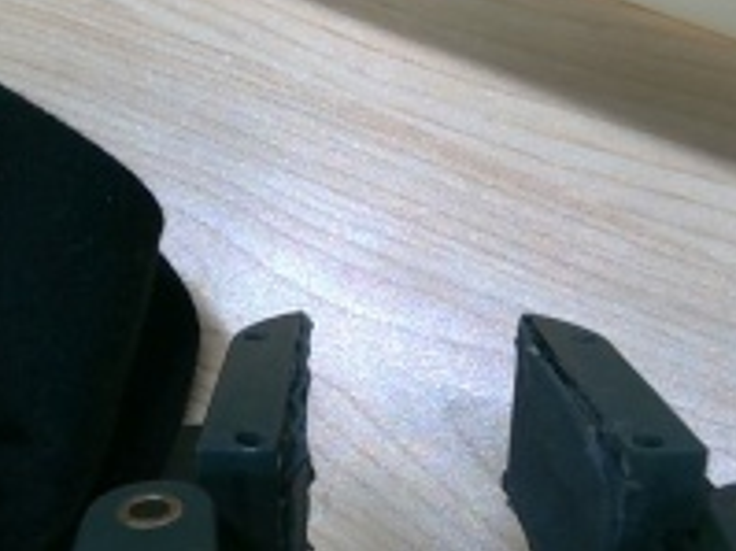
In this image, the depth of the point at <730, 264> is roughly 0.135 metres.
The actual distance between the point at <508, 238> and the point at <31, 501> is close to 0.090 metres.
The point at <508, 238> sits 0.144 metres from the camera.
Relative to the camera, the point at <94, 323> sits at a depth of 0.128 metres.
The distance between the lens and the point at <220, 253> is 0.155 metres.
Of the point at <31, 501> and the point at <164, 353>, the one sitting further away is the point at <164, 353>.
